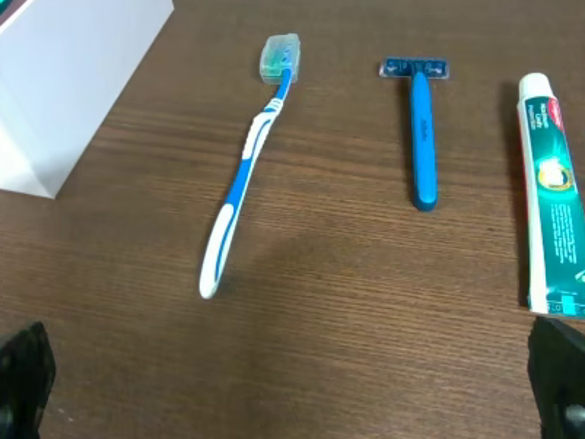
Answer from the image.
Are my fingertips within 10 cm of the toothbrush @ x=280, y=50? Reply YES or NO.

NO

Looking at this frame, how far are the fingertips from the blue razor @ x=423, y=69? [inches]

10.0 in, roughly.

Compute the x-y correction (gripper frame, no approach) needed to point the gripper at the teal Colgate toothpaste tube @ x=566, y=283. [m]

Shift 0.127 m to the right and 0.059 m down.

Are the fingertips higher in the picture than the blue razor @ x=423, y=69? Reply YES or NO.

NO.

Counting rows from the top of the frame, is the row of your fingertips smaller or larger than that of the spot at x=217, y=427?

The row number is smaller for the fingertips.

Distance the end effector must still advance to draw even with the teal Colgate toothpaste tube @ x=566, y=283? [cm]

9.8 cm more.

